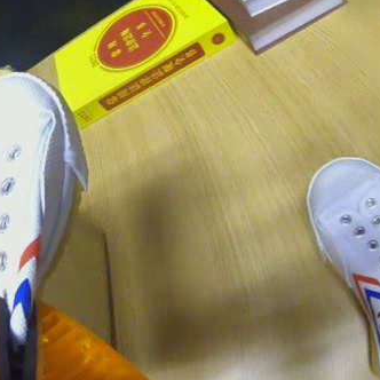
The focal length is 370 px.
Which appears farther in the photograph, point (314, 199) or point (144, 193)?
point (144, 193)

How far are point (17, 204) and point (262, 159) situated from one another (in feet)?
0.960

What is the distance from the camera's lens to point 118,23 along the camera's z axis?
54.8 centimetres

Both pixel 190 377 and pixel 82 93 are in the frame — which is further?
pixel 82 93

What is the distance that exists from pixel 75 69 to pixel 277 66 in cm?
30.9

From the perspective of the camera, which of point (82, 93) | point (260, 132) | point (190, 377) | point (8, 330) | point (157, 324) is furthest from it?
point (82, 93)

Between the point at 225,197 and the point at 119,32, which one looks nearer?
the point at 225,197

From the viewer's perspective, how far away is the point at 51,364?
0.095m

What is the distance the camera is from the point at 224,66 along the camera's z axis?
467 mm

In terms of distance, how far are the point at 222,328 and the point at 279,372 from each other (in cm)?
7.7

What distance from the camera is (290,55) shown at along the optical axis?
1.414 ft

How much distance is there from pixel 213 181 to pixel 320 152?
119mm

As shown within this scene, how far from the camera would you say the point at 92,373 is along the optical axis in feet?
0.310

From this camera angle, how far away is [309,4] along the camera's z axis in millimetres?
414

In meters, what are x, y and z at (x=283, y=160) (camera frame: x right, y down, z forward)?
(0.098, -0.030, 0.380)

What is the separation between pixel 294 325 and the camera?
29.9 cm

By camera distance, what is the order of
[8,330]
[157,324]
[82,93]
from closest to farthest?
[8,330], [157,324], [82,93]

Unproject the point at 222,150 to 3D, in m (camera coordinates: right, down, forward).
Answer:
(0.037, -0.047, 0.415)

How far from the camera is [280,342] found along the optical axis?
29.6 cm

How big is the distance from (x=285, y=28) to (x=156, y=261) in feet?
1.148

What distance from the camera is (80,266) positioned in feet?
1.119

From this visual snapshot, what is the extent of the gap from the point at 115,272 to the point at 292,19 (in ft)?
1.313

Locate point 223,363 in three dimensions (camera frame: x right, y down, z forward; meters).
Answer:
(0.048, 0.171, 0.303)
